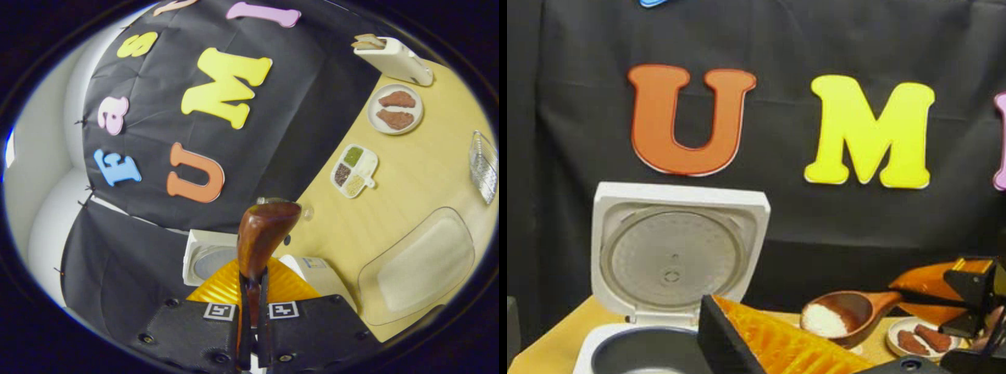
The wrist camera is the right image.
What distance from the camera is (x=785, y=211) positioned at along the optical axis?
0.96 meters

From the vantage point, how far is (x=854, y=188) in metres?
0.96

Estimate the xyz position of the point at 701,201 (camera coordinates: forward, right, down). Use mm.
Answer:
(461, -64, 20)

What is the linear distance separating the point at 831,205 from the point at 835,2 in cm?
56.3

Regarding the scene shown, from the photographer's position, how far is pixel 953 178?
0.95 m

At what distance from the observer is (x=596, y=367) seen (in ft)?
1.37

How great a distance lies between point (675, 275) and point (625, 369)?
19.5cm

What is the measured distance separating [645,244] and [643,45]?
0.65 meters

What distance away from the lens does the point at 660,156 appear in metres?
0.93

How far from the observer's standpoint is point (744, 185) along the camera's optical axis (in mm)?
955

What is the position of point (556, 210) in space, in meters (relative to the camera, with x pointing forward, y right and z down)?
(0.931, -0.519, 0.082)

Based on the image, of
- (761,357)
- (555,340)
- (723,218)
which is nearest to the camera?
(761,357)

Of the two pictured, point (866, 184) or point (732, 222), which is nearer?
point (732, 222)

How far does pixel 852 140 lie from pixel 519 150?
2.688 ft

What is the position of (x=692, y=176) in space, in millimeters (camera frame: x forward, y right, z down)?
(948, -158, -30)

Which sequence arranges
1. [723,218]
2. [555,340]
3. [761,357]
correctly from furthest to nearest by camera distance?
[555,340] > [723,218] > [761,357]

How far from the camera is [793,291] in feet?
3.23

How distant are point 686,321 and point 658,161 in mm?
504

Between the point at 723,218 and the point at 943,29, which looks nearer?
the point at 723,218

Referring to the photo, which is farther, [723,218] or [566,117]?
[566,117]

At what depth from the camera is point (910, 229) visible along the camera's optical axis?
97.4 centimetres

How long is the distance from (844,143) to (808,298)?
45.0 centimetres

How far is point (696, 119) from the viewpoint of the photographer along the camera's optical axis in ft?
3.04
